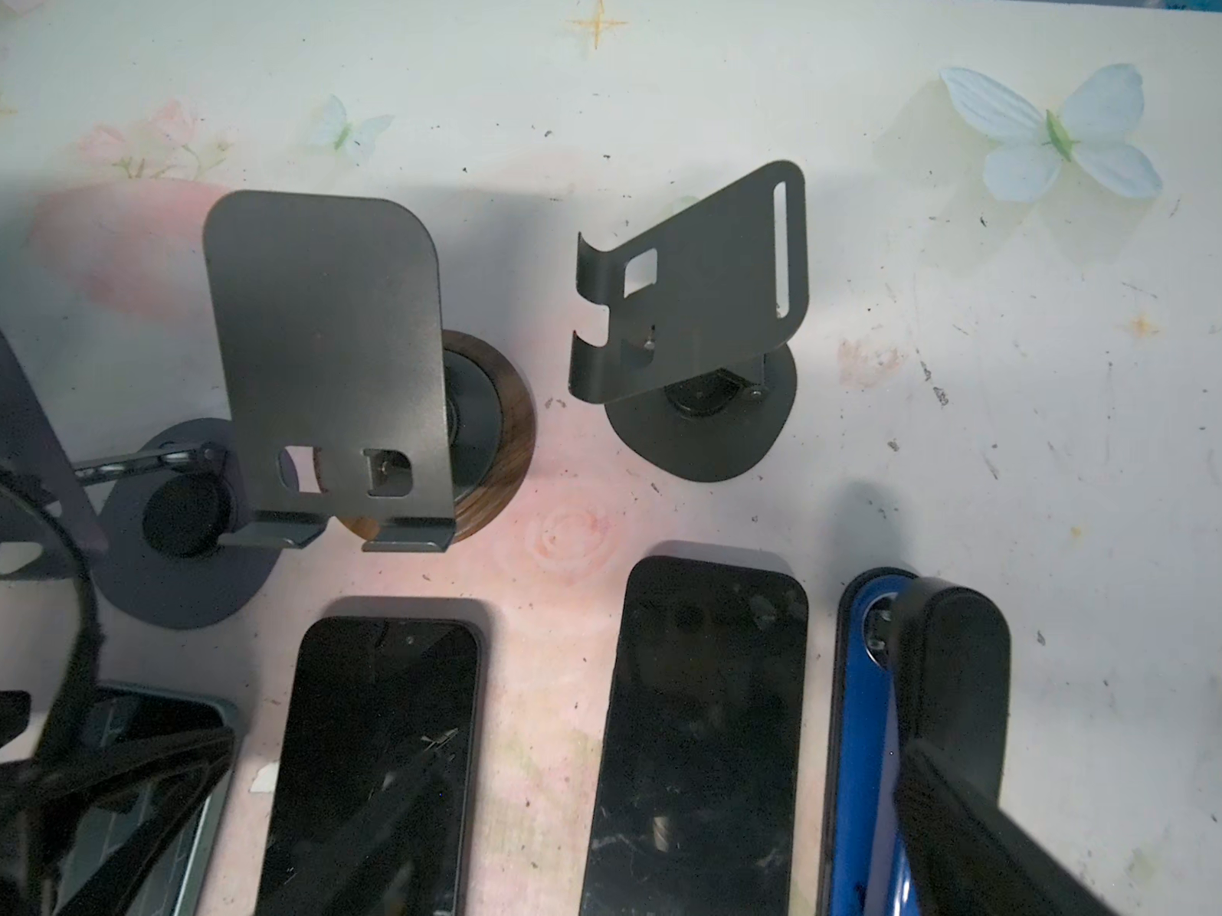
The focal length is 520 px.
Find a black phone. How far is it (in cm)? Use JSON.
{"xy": [365, 844], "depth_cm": 7.2}
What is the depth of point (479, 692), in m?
0.204
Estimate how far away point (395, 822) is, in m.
0.077
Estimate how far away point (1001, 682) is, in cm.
15.0
